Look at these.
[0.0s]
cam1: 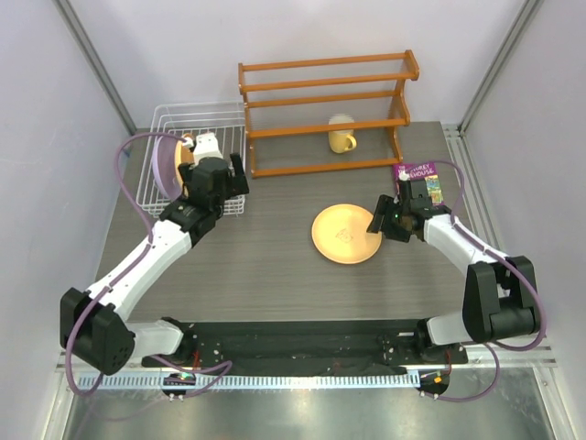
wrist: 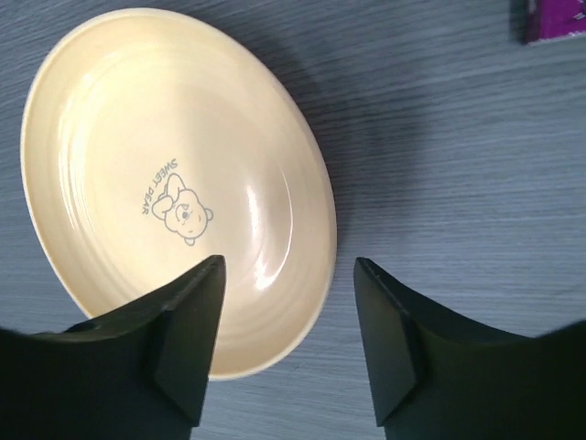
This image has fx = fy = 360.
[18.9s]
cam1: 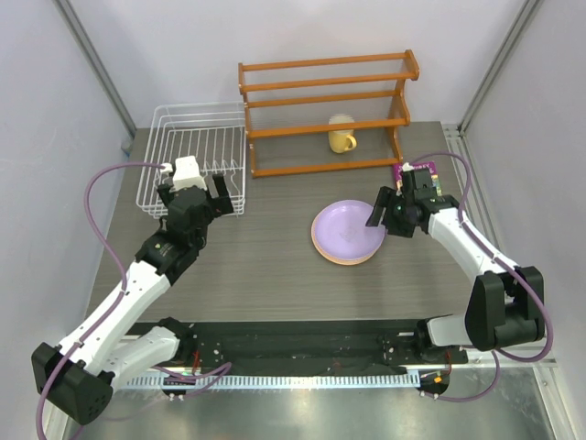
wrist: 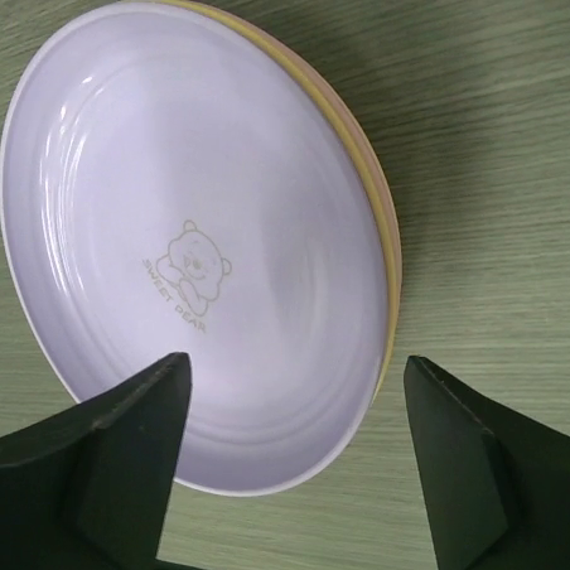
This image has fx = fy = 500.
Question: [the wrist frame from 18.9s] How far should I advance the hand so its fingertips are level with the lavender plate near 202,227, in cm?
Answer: 8.7 cm.

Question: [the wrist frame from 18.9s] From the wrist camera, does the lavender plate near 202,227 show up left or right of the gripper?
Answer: Left.

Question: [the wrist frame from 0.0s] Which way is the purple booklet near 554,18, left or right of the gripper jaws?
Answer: Right.

